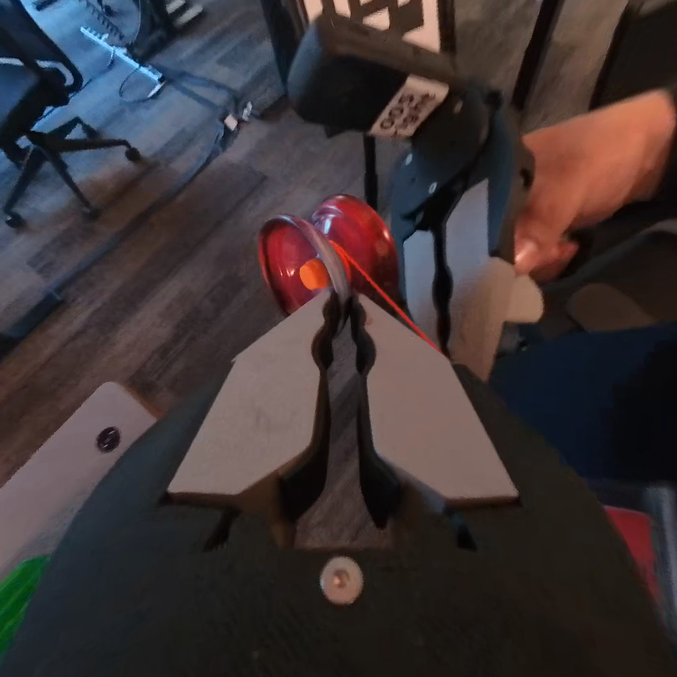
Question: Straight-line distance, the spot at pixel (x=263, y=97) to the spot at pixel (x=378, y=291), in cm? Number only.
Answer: 225.2

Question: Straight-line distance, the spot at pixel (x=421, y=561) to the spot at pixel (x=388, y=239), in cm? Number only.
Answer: 11.9

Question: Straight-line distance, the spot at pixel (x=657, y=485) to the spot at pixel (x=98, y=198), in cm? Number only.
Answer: 225.0

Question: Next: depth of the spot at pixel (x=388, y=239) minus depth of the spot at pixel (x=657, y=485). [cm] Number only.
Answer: -6.0

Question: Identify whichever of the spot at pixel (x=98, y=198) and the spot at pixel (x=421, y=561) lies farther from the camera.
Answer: spot at pixel (x=98, y=198)

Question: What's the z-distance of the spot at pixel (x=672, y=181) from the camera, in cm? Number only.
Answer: 21.2

